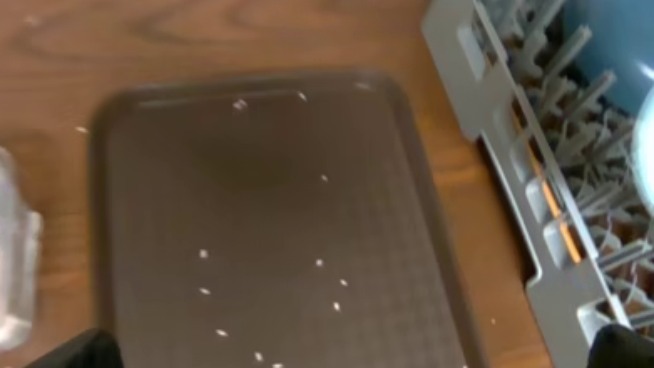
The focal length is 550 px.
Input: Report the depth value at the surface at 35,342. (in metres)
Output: 0.422
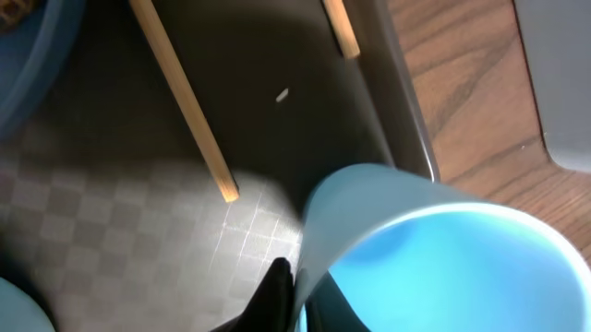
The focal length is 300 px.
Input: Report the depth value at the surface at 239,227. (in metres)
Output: 0.146
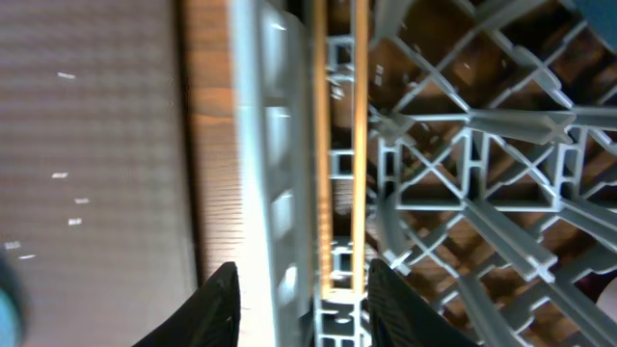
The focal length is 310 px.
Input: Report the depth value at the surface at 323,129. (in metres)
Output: 0.187
